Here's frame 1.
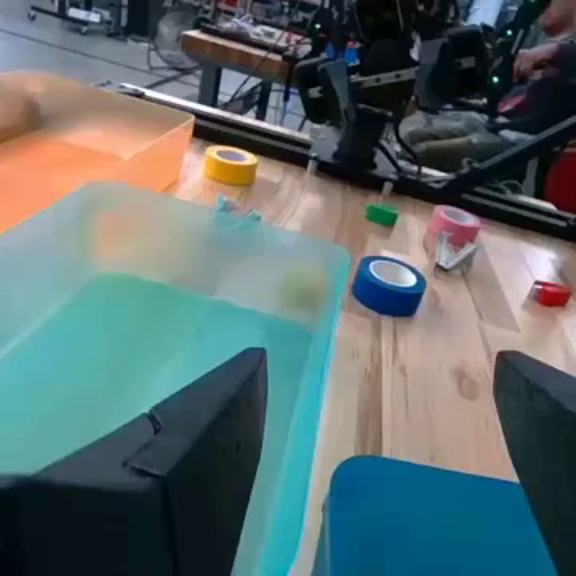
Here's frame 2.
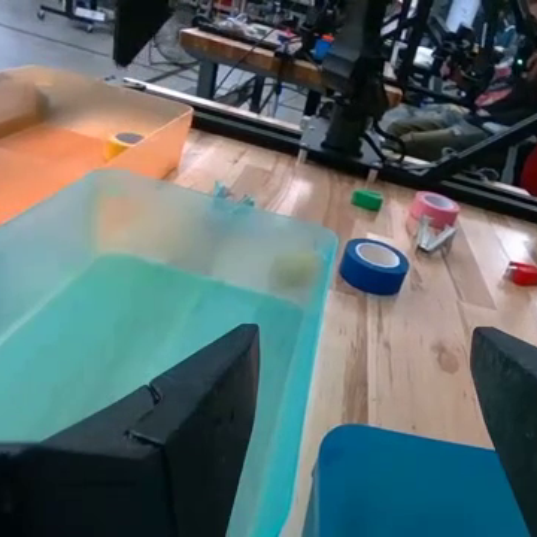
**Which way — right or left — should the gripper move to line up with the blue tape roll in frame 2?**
Right

